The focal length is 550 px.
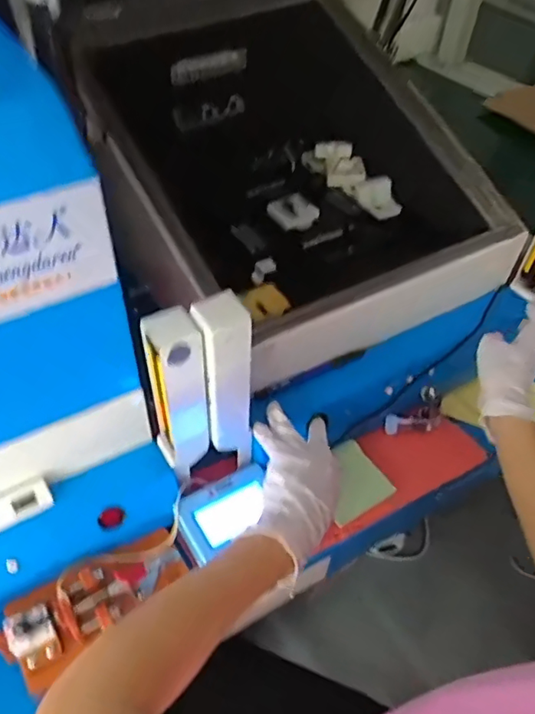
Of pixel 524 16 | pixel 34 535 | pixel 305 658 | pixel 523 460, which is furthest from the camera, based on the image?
pixel 524 16

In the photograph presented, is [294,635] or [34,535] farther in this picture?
[294,635]

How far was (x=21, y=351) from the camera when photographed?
0.463 meters

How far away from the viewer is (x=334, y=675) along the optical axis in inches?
39.49

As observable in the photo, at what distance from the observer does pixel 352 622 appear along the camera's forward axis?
1085 mm

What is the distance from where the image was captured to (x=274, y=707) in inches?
22.13

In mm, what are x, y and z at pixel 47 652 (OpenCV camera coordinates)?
(-193, 260, 432)

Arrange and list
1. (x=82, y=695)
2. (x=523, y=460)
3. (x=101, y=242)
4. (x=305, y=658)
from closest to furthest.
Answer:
(x=82, y=695) → (x=101, y=242) → (x=523, y=460) → (x=305, y=658)

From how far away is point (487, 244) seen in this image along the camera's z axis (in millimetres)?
661

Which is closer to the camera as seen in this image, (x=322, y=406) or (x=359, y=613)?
(x=322, y=406)

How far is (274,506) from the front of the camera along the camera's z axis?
17.84 inches

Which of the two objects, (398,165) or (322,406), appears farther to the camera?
(398,165)

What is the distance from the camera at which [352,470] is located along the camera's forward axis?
586 mm

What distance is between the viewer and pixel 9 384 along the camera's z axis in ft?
1.529

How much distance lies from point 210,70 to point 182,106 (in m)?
0.054

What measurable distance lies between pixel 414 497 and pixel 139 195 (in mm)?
433

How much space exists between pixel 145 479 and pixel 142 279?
29.5 cm

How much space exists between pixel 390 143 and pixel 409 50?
67.3 cm

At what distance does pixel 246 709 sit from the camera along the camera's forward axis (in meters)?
0.565

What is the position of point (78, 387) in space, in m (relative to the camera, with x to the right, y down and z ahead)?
(-0.173, 0.032, 0.485)

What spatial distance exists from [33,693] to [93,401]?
260 mm

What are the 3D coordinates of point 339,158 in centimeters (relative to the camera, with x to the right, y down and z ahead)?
(9.0, -25.1, 78.1)

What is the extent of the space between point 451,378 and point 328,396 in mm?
170
